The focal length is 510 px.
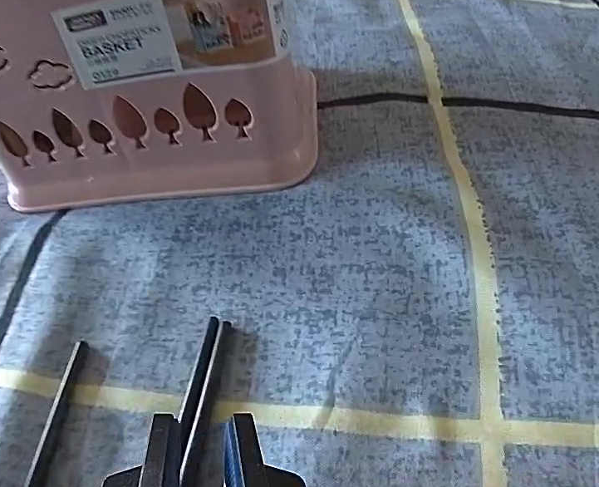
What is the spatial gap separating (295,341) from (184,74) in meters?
0.098

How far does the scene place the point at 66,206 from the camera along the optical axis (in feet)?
0.675

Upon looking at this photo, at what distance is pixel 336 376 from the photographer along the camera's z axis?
14.3 centimetres

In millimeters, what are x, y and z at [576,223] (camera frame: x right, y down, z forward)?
(104, -10, 170)

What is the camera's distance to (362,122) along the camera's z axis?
0.731 feet

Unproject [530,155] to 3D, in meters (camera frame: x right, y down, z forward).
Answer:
(0.098, -0.038, 0.198)

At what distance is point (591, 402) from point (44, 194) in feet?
0.741

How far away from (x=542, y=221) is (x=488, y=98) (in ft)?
0.265

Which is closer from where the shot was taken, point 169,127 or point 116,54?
point 116,54

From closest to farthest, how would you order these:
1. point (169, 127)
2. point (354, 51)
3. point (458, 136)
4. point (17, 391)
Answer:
point (17, 391)
point (169, 127)
point (458, 136)
point (354, 51)

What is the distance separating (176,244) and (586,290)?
0.145 metres

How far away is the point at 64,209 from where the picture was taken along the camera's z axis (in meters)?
0.205

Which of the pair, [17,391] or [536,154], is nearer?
[17,391]

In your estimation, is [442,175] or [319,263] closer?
[319,263]

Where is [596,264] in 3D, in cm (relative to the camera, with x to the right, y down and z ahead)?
(10.5, 0.4, 15.7)

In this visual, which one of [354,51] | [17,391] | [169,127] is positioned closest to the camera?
[17,391]

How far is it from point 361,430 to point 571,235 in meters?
0.104

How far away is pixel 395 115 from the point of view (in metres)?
0.223

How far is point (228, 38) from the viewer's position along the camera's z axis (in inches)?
6.24

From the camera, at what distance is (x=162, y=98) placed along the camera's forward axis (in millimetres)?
177

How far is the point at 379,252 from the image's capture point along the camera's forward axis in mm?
171

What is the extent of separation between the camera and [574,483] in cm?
11.4

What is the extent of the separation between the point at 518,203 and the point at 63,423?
176 mm
